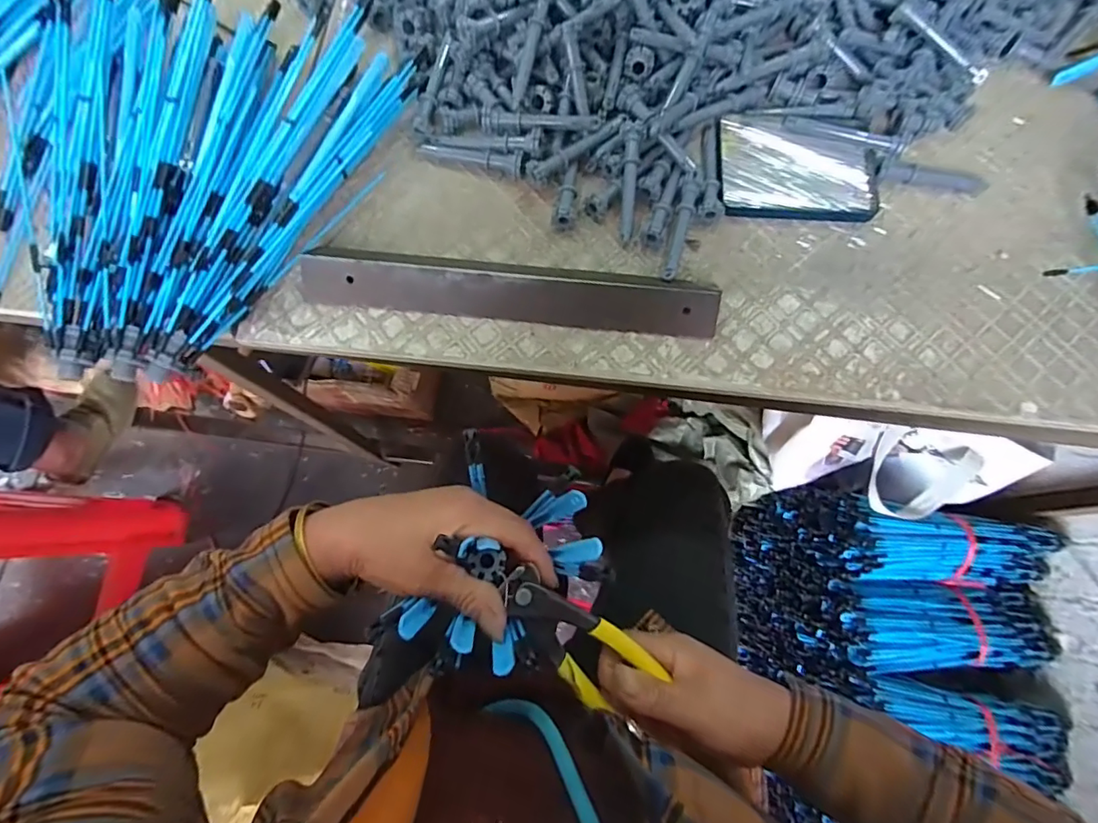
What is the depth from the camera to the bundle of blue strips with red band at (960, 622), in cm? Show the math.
Edge pixels: (840, 627), (1052, 627)
Physical size parallel to the image plane ≈ 28.9 cm
Size in pixels = 1052 - 840 = 212 px
Focal length ≈ 520 px
Distance from the camera = focal length × physical size / size in pixels = 520 × 28.9 / 212 = 70.9 cm
